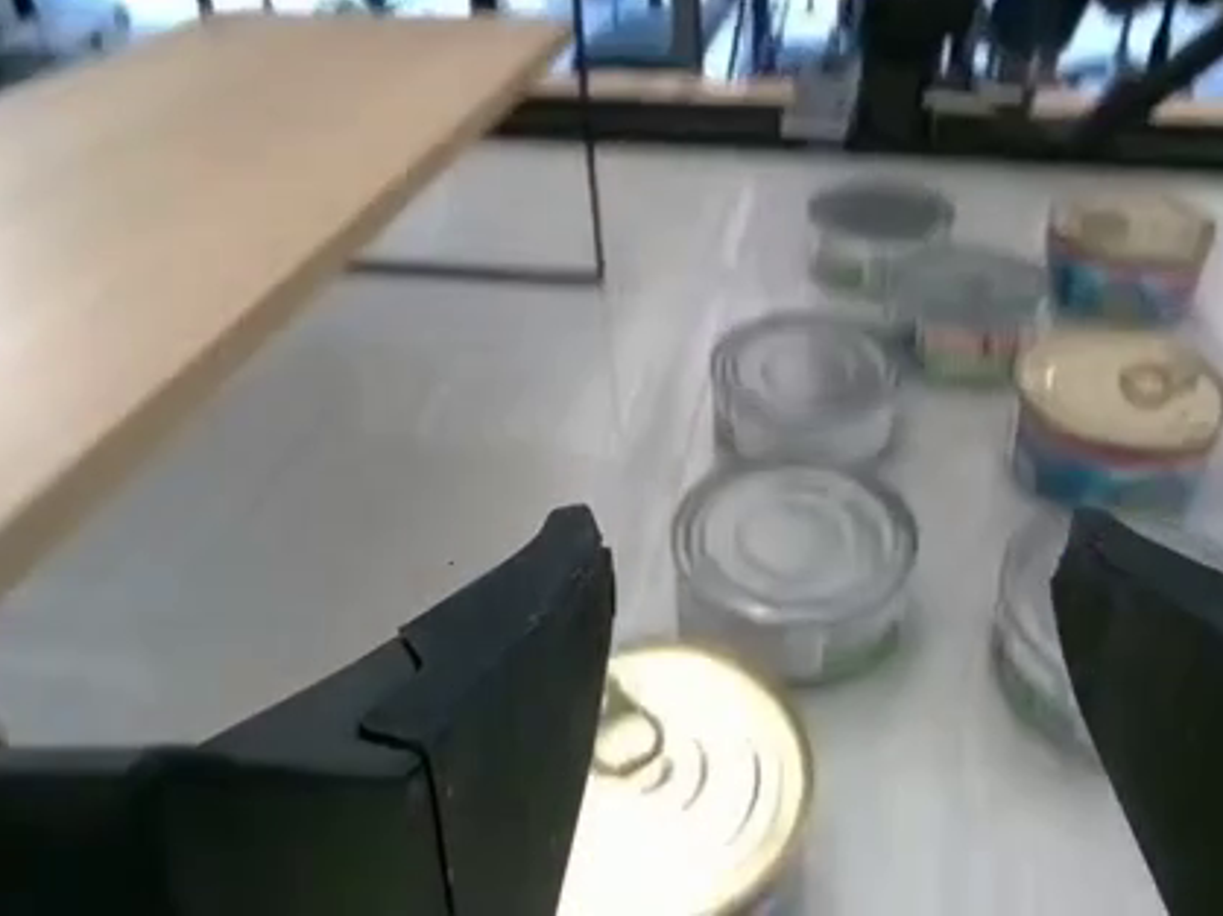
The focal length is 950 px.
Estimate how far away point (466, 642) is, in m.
0.073
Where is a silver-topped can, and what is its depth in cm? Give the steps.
Position in the image: (803, 370)
Edge pixels: (712, 389), (893, 389)
Apparent size = 893 − 712 = 181 px
Actual size ≈ 7.6 cm
Depth = focal length × actual size ÷ apparent size = 950 × 7.6 ÷ 181 = 39.9 cm
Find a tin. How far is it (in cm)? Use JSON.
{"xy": [1122, 417], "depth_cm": 36.7}
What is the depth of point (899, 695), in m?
0.311
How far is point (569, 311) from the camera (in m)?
0.523
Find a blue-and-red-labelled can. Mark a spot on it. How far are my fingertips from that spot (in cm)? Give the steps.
Where the fingertips would meet: at (830, 563), depth ≈ 11.0 cm
Blue-and-red-labelled can: at (1127, 241), depth ≈ 49.1 cm
Forward = object depth − fingertip depth = 49.1 − 11.0 = 38.1 cm
Right of the fingertips ≈ 19.0 cm
Down from the fingertips ≈ -10.1 cm
Total distance = √(forward² + right² + down²) = √(38.1² + 19.0² + (-10.1)²) = 43.8 cm
